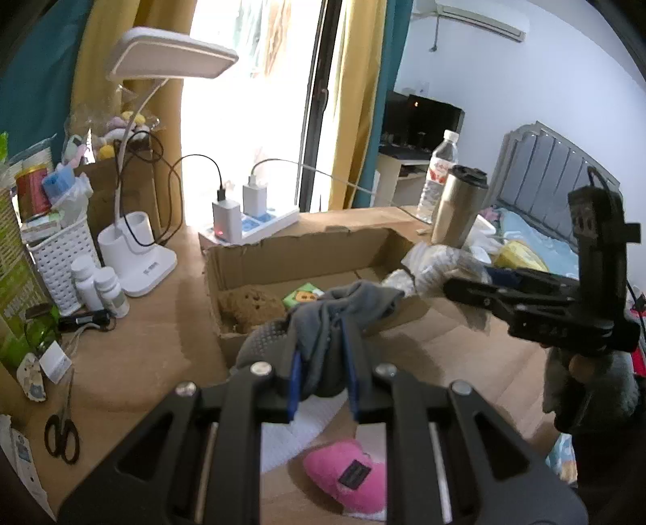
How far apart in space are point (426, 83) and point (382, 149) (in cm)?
103.7

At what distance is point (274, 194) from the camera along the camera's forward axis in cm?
186.7

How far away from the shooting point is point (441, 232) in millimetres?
439

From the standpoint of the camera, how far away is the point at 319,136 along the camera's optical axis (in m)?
1.180

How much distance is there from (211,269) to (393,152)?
1.310 m

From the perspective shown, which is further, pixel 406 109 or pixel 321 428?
pixel 406 109

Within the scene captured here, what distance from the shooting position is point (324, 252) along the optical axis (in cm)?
32.8

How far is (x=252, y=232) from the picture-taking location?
0.379 metres

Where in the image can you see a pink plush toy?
(343, 479)

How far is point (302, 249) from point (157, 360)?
0.219 m

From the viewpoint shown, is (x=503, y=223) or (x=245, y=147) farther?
(x=245, y=147)

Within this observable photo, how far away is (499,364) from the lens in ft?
0.808

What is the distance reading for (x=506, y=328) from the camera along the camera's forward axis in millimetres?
299

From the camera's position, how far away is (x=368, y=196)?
126.8 centimetres

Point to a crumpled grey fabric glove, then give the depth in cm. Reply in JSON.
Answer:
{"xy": [343, 307], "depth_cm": 12.4}

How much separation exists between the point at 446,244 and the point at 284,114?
150.9 centimetres

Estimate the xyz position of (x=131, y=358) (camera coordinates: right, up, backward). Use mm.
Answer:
(-206, -106, -195)

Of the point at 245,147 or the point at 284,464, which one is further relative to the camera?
the point at 245,147

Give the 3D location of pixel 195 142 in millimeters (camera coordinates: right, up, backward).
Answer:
(-954, 899, -1549)
